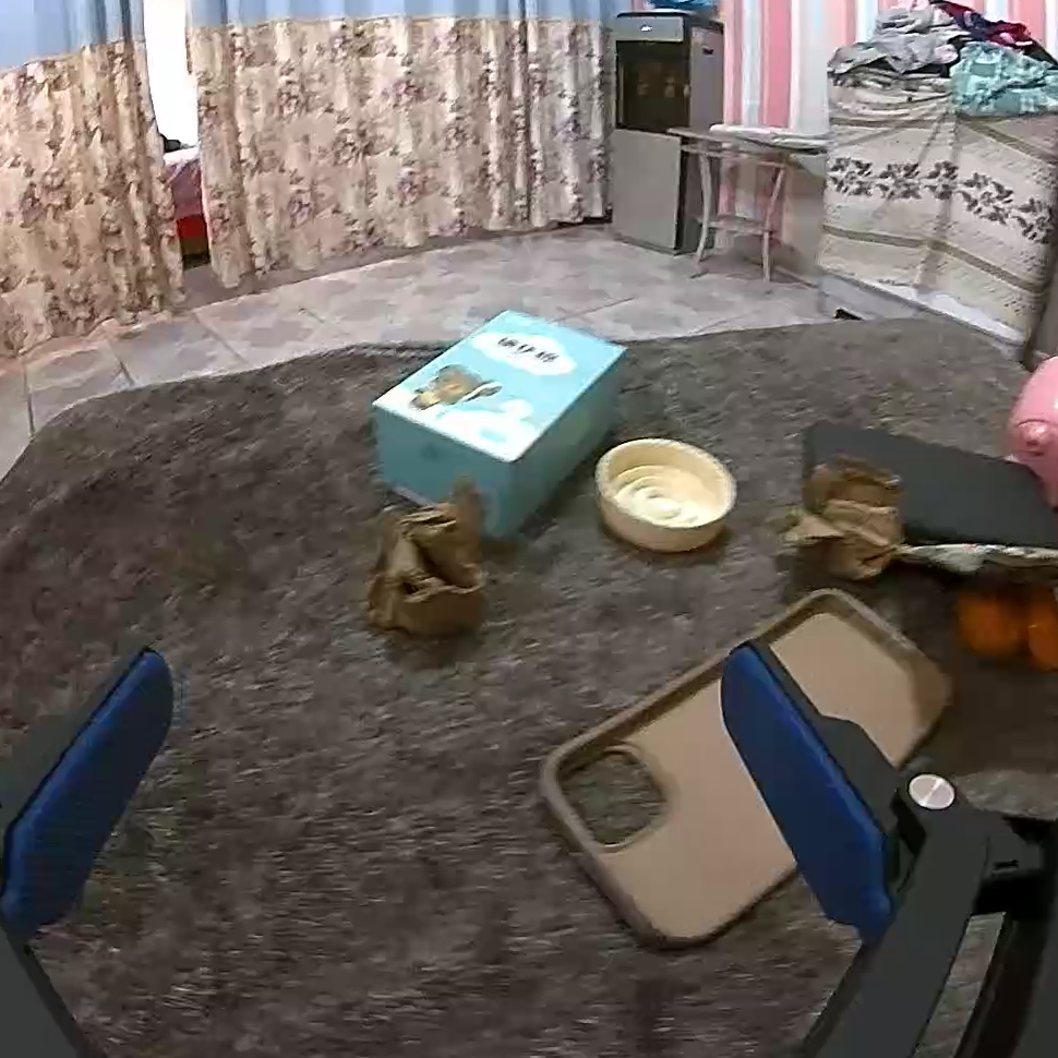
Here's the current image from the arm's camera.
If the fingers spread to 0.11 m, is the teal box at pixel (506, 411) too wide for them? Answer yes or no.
no
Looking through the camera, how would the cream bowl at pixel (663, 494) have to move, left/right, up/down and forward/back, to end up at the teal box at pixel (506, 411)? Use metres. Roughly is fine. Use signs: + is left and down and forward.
(0.07, -0.04, -0.01)
